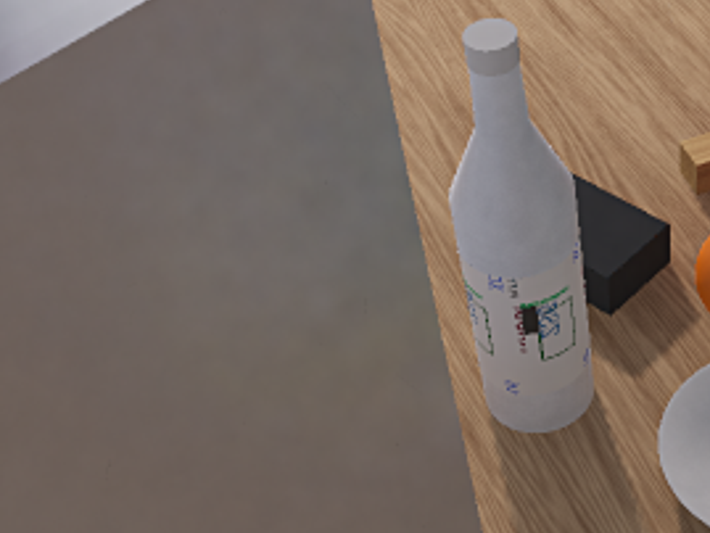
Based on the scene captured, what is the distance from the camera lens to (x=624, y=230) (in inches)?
39.10

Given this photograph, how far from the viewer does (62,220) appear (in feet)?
1.506

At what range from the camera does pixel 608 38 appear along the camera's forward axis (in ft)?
4.031

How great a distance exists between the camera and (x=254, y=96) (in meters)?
0.489
